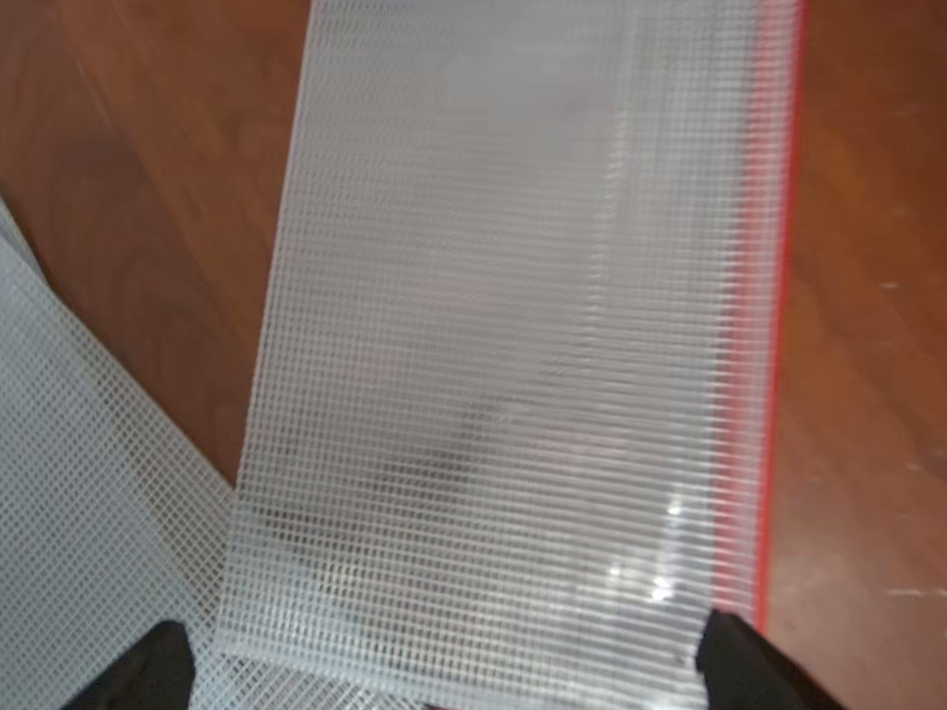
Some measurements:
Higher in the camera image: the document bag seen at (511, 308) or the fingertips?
The document bag seen at (511, 308)

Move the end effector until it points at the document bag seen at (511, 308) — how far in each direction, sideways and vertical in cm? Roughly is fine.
Right by 2 centimeters and up by 1 centimeter

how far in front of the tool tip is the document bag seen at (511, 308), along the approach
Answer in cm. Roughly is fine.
10 centimeters

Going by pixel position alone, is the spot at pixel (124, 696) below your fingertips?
Yes

